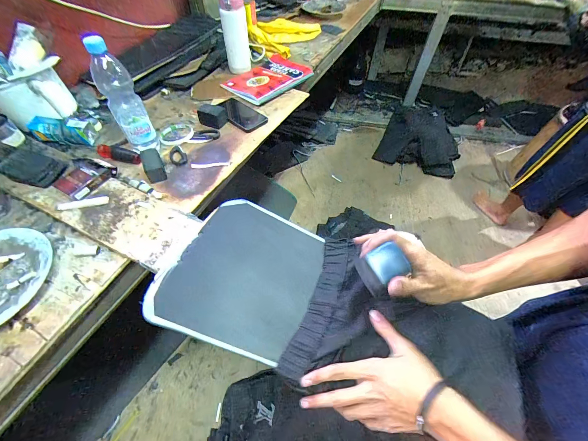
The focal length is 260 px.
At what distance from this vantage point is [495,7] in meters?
1.411

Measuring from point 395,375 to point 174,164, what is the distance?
59.1cm

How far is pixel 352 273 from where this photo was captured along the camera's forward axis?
0.433 m

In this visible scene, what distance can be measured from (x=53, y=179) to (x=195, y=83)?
48.0 centimetres

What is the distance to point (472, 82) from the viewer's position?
2055 mm

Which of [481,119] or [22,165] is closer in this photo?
[22,165]

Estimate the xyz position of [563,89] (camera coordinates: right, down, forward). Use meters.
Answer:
(1.887, -0.918, 1.852)

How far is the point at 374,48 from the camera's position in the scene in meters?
2.036

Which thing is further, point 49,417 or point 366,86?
point 366,86

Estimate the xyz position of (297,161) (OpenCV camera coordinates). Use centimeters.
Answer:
(2.5, -38.7, 172.8)

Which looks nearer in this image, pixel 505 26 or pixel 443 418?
pixel 443 418

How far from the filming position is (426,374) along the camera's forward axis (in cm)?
32.3

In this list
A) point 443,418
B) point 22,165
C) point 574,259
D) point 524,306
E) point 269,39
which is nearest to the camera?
point 443,418

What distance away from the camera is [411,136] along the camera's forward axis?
179.8 cm

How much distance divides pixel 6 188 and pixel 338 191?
1409 mm

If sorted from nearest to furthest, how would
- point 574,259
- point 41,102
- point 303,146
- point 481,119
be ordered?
point 574,259 → point 41,102 → point 303,146 → point 481,119

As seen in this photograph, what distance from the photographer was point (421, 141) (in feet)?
5.889

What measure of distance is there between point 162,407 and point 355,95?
7.223 ft

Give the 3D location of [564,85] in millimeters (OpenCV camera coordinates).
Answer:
(1894, -949, 1852)

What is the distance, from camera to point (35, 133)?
0.614m

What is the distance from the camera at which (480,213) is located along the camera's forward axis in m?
1.546

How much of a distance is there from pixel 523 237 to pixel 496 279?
147.1cm

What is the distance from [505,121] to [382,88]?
3.037 feet
